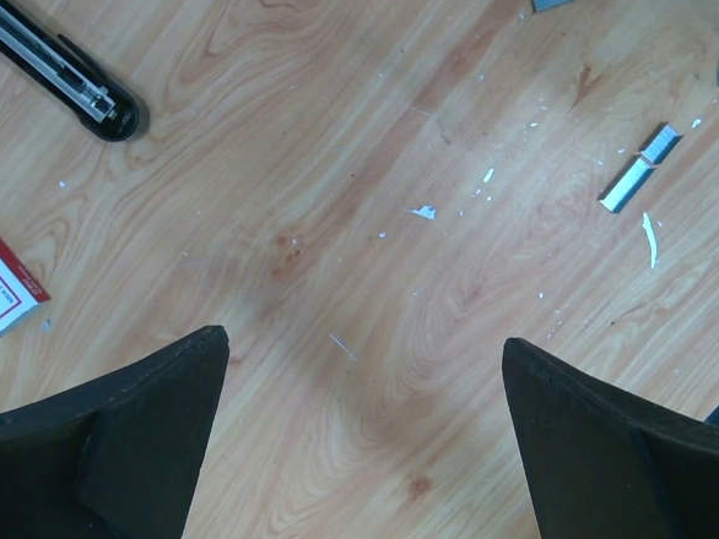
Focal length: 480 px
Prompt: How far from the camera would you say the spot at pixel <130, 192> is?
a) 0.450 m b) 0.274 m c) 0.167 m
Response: b

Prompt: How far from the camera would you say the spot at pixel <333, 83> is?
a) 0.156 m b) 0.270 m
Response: b

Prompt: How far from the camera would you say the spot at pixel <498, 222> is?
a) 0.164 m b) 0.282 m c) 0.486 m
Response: b

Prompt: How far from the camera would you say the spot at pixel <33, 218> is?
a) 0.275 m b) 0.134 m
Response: a

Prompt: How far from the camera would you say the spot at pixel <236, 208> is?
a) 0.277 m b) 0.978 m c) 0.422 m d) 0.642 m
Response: a

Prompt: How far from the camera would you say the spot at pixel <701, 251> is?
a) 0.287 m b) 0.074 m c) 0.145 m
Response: a

